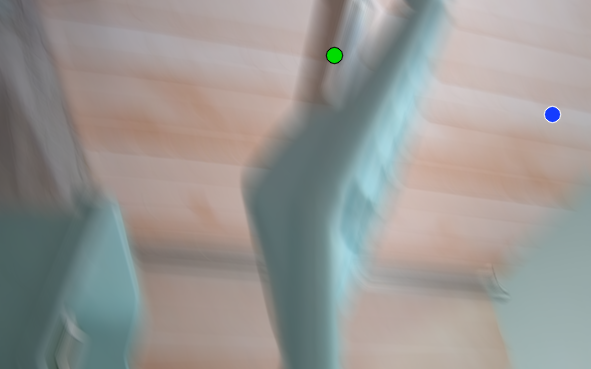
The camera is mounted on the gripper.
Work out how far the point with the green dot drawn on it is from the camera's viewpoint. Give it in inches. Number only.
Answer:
21.0
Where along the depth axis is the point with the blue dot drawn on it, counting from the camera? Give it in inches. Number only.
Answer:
24.1
